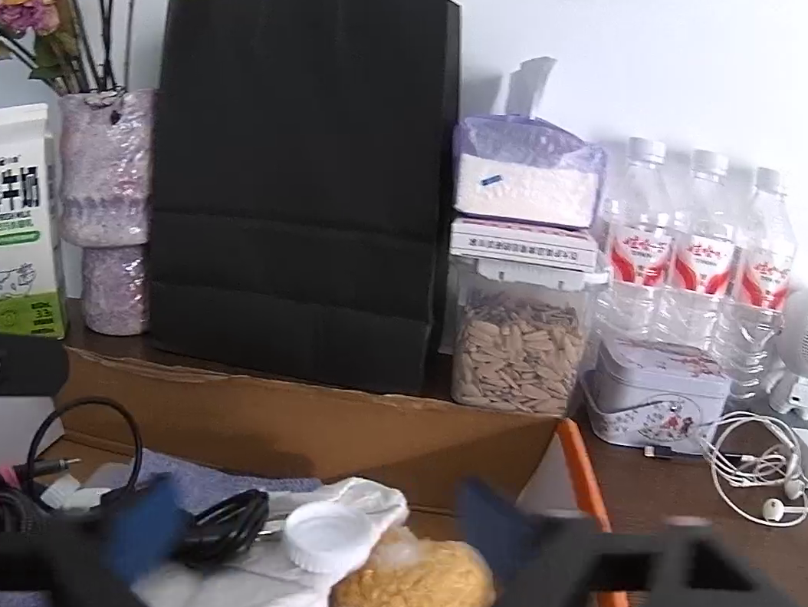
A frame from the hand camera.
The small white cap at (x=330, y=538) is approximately 1.2 inches in width.
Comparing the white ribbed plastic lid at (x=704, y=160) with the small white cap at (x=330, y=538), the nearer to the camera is the small white cap.
